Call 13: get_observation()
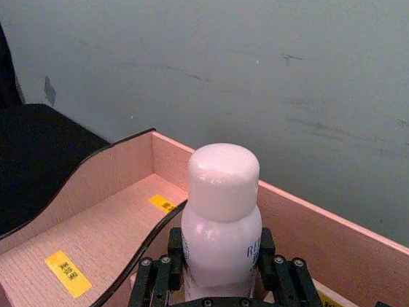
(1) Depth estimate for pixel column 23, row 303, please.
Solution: About 7.9 inches.
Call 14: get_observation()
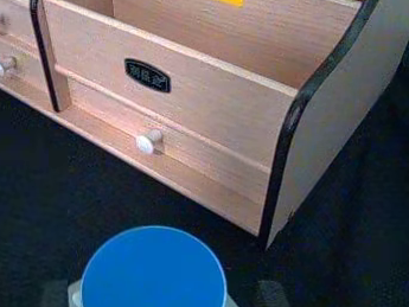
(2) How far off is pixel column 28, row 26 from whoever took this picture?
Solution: About 11.2 inches.
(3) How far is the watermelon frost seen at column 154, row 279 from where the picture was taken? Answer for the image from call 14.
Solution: About 6.7 inches.
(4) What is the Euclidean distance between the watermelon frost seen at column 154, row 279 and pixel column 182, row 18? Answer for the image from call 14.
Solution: About 6.6 inches.
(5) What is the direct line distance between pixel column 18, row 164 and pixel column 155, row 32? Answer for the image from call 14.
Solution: About 4.8 inches.
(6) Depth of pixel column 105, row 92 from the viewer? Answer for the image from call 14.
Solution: About 10.6 inches.
